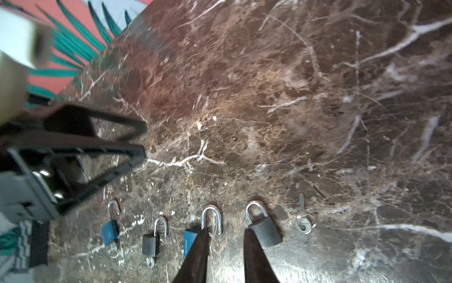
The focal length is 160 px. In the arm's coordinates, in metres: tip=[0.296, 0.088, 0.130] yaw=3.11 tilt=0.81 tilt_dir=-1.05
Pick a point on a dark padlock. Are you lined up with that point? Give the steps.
Dark padlock: pixel (264, 228)
Going straight down, the gripper lands at: (269, 207)
Error right in the image ≈ -0.004 m
Error up in the image ≈ -0.020 m
Image right, in the arm's axes = (cos(yaw), sin(yaw)) = (cos(3.11), sin(3.11)) = (-1.000, 0.032)
Image up, in the arm's axes = (-sin(yaw), cos(yaw)) = (-0.032, -1.000)
Move = error right × image right + error up × image up = -0.004 × (-1.000, 0.032) + (-0.020) × (-0.032, -1.000) = (0.005, 0.020) m
Goal = tip + move = (0.296, 0.088) + (0.005, 0.020) = (0.301, 0.108) m
Distance to move = √(0.005² + 0.020²) = 0.021 m
Lined up (within 0.02 m)? 0.021 ≥ 0.02, so no
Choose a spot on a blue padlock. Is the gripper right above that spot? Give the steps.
Blue padlock: pixel (190, 233)
Going straight down, the gripper lands at: (269, 207)
Error right in the image ≈ -0.112 m
Error up in the image ≈ -0.038 m
Image right, in the arm's axes = (cos(yaw), sin(yaw)) = (cos(3.11), sin(3.11)) = (-1.000, 0.032)
Image up, in the arm's axes = (-sin(yaw), cos(yaw)) = (-0.032, -1.000)
Move = error right × image right + error up × image up = -0.112 × (-1.000, 0.032) + (-0.038) × (-0.032, -1.000) = (0.113, 0.034) m
Goal = tip + move = (0.296, 0.088) + (0.113, 0.034) = (0.409, 0.122) m
Distance to move = √(0.113² + 0.034²) = 0.118 m
Lined up (within 0.02 m)? 0.118 ≥ 0.02, so no
